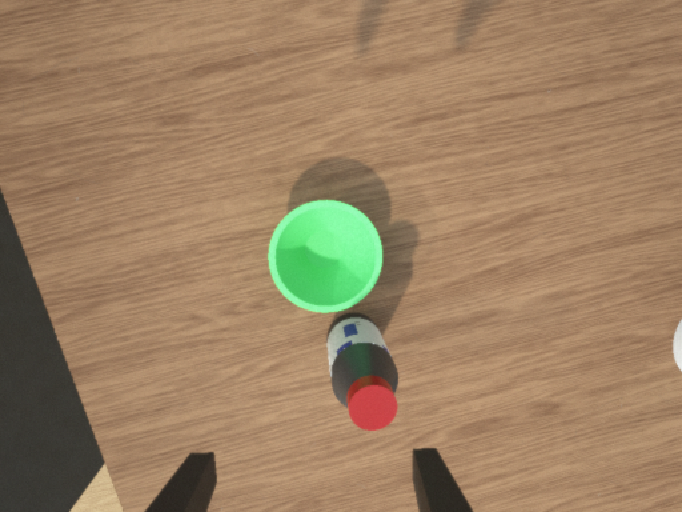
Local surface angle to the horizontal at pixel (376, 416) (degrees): 0
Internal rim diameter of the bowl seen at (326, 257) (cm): 7.5
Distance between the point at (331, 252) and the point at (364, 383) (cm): 12.7
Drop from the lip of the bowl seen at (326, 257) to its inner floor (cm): 3.9
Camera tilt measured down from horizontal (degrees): 79
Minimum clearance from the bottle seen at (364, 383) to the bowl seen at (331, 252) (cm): 1.8
